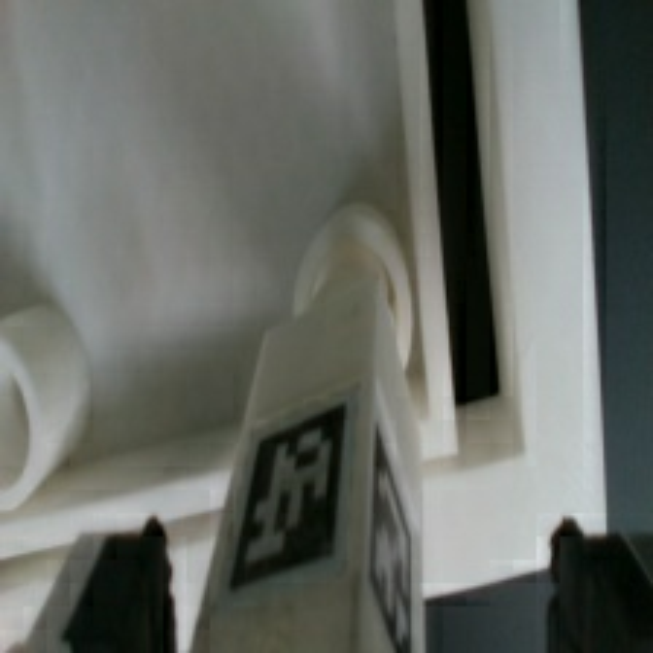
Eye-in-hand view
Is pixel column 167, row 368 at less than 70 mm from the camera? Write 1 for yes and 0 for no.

0

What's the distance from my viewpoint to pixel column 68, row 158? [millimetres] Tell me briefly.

155 mm.

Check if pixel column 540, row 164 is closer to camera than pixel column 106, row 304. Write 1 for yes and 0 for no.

1

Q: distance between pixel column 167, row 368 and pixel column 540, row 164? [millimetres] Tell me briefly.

It comes to 122 mm.

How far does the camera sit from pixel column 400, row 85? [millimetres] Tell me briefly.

About 140 mm from the camera.

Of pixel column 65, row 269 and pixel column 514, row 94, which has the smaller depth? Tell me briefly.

Pixel column 514, row 94 is the nearer one.

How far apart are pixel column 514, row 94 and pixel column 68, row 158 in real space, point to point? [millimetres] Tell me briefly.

~140 mm

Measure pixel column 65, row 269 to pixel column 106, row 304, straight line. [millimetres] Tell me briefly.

Around 16 mm.

